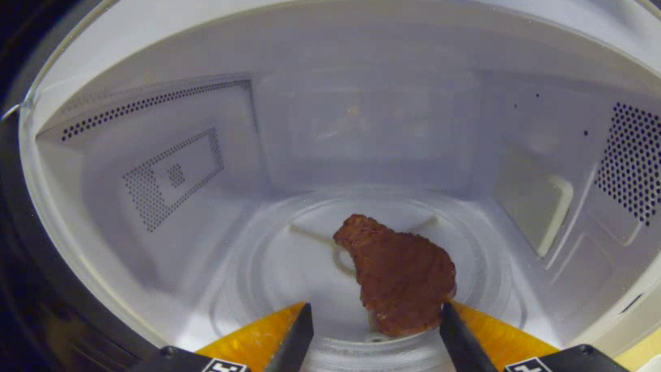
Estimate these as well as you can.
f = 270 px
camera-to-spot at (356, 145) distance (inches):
13.5
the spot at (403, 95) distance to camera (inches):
11.6
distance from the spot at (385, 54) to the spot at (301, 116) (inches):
5.5
